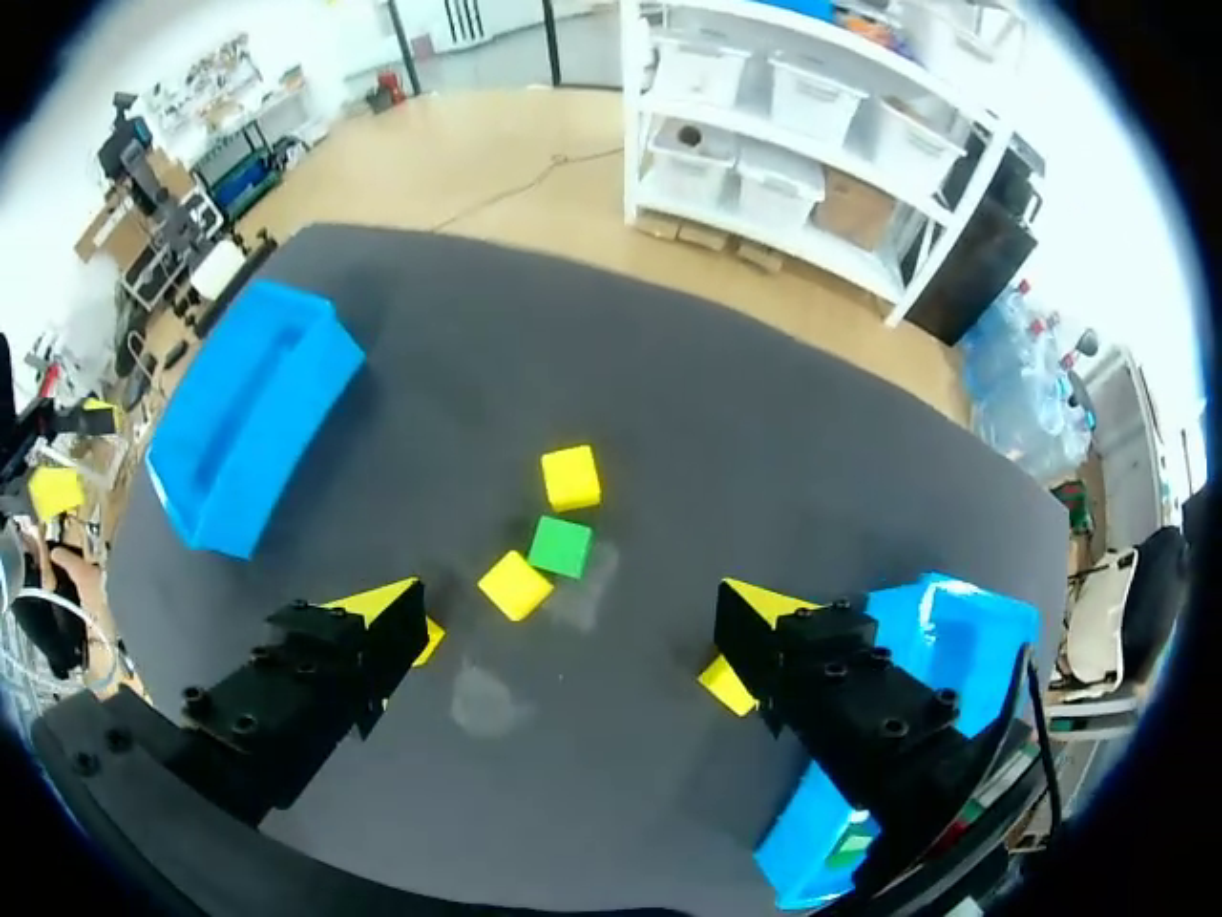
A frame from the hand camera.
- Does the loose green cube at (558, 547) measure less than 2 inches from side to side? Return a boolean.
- True
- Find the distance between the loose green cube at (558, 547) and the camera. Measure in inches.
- 8.7 inches
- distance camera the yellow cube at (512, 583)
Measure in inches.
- 8.4 inches
